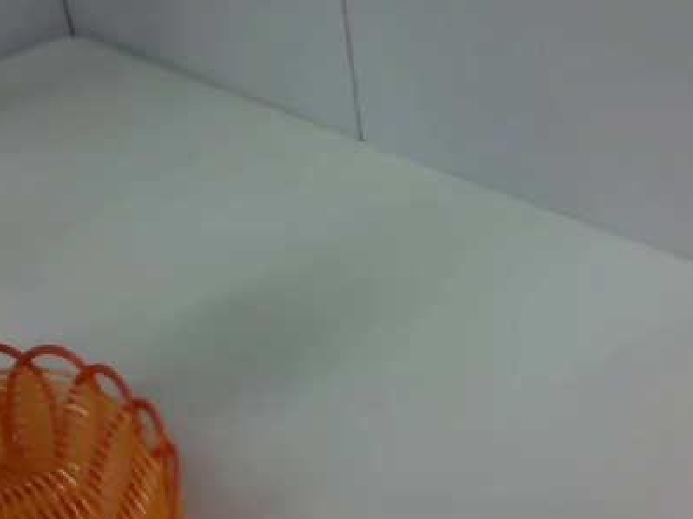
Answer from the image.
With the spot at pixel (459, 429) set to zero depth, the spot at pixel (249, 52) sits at 11.5 inches.
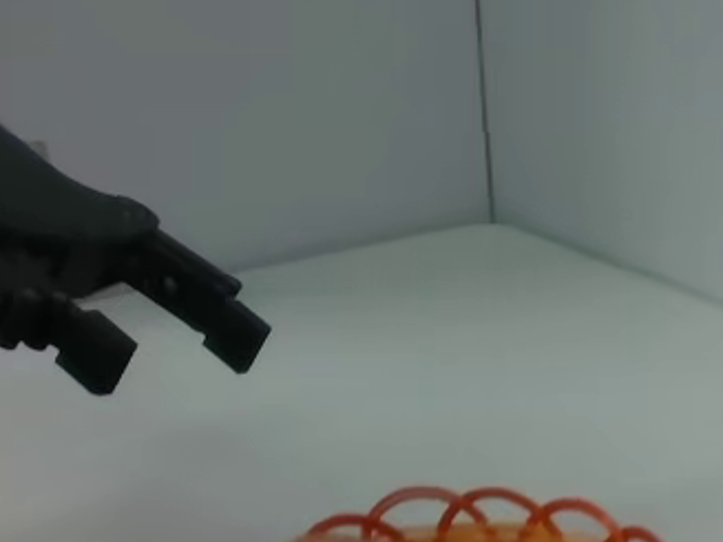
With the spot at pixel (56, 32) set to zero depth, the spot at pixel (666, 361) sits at -6.7 inches.
